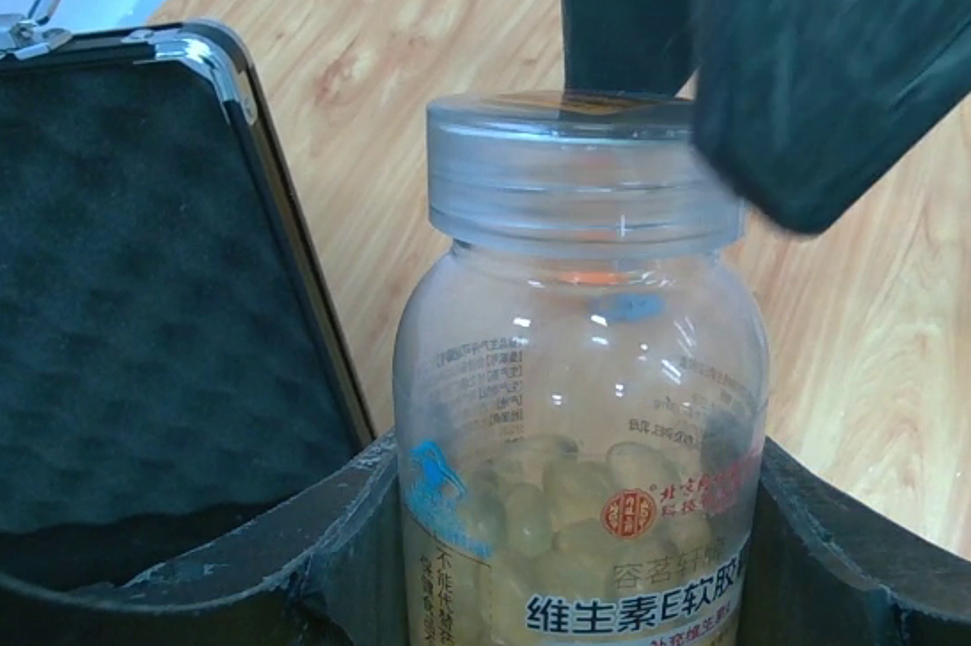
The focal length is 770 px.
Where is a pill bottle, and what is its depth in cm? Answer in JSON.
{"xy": [581, 341], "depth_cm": 8.7}
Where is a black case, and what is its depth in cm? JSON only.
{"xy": [89, 389], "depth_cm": 29.2}
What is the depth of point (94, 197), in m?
0.24
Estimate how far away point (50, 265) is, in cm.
25.9
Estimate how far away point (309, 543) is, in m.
0.08
